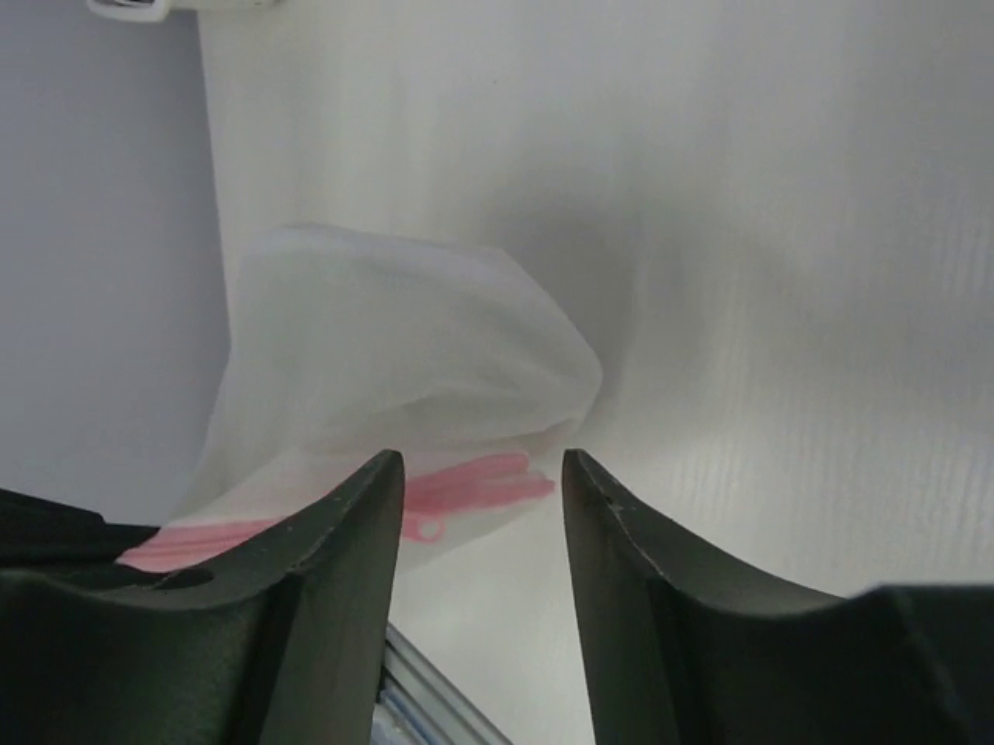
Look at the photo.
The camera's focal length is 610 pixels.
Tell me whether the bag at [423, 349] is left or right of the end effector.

Left

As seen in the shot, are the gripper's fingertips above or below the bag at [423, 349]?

Below

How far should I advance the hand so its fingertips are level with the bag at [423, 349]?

4.9 centimeters

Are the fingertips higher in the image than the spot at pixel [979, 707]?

Yes

